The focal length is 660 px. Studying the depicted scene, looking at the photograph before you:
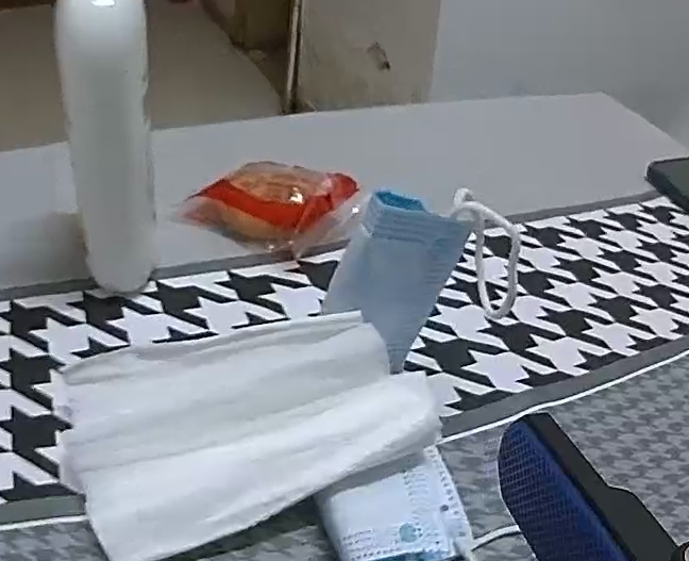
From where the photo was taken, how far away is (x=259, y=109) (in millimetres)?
2222

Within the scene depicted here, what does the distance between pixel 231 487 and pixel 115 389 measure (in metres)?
0.06

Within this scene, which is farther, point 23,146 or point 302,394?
point 23,146

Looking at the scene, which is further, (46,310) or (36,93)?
(36,93)

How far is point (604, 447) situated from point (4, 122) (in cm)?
225.0

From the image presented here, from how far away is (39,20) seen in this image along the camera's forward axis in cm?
290.3

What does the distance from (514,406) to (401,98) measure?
1320 mm

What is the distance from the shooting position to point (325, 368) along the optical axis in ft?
0.72

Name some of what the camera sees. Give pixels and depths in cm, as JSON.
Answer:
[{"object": "red snack packet", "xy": [270, 201], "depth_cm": 33.2}, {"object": "white pump bottle", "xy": [105, 116], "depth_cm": 23.9}, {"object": "flat blue face mask", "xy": [392, 521], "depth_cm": 19.7}, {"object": "white folded cloth", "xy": [244, 446], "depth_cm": 20.7}]

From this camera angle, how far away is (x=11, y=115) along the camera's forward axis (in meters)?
2.03

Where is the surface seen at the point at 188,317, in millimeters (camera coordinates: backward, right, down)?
(-289, -70, 17)

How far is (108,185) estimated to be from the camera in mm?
257

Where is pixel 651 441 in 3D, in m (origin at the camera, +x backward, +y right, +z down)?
(-0.257, 0.135, 0.070)

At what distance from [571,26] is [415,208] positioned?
1.40 metres

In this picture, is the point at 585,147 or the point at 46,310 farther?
the point at 585,147

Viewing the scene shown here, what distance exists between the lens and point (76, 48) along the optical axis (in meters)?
0.22

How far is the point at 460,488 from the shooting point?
233mm

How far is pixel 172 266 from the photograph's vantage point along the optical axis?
0.32 metres
